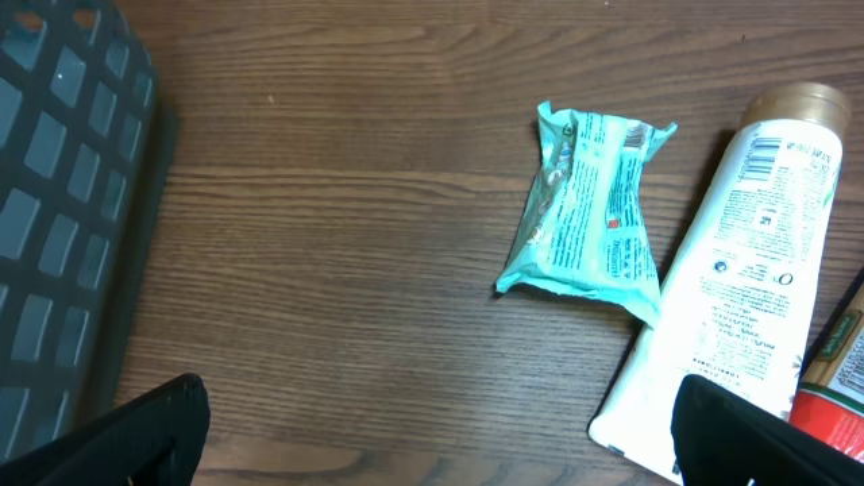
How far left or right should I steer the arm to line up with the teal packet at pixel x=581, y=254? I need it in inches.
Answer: right by 3
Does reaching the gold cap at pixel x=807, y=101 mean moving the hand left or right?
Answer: right
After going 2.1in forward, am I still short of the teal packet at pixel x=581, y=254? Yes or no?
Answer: yes
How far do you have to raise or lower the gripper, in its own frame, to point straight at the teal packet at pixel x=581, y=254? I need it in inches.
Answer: down by 1
